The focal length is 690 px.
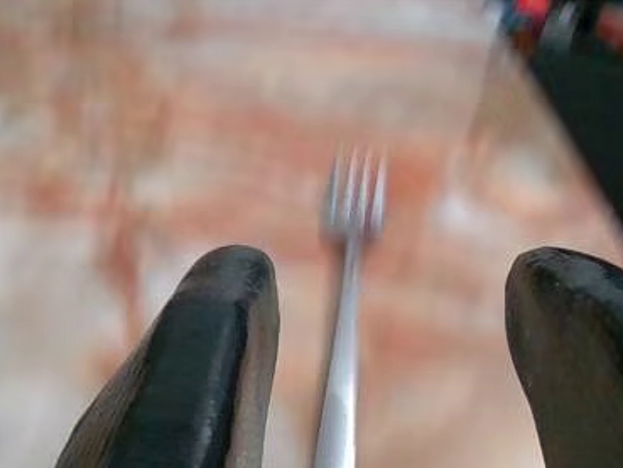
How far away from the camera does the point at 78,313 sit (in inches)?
6.81

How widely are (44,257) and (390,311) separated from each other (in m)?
0.10

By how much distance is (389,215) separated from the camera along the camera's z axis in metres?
0.25

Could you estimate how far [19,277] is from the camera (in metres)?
0.18

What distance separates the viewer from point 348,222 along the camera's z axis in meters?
0.24

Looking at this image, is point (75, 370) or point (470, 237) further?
point (470, 237)

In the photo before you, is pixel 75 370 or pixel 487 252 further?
pixel 487 252

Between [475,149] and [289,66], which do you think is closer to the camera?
[475,149]

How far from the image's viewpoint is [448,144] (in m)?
0.33

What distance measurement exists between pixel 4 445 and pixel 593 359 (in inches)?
4.54

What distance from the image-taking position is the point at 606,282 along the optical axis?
0.249ft

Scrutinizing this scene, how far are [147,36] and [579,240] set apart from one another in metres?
0.33

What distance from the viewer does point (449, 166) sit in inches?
11.87

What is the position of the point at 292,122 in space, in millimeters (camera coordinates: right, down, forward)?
(-9, -53, 333)

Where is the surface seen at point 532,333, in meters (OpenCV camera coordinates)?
(0.029, 0.013, 0.089)

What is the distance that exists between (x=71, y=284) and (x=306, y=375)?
0.232ft

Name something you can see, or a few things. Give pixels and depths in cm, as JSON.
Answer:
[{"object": "fork", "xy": [338, 377], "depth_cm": 16.1}]

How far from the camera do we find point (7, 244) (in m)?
0.20
